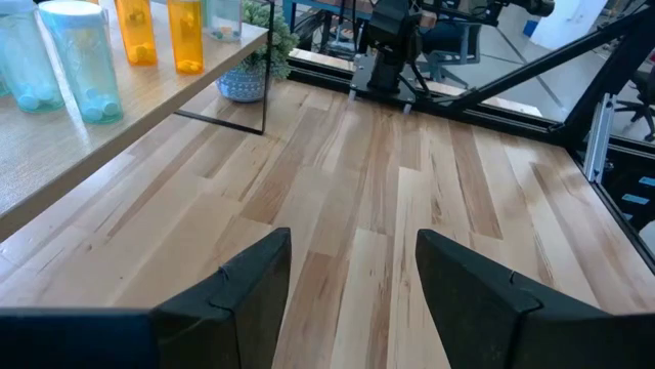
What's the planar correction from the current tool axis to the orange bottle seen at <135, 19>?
0.159 meters to the left and 0.090 meters up should do it.

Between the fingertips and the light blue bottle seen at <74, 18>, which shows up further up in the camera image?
The light blue bottle seen at <74, 18> is further up in the camera image.

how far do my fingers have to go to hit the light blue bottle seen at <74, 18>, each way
0.140 meters to the left, 0.079 meters up and 0.088 meters forward in the hand's frame.

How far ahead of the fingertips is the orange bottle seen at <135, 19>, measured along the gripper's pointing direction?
0.182 meters more.

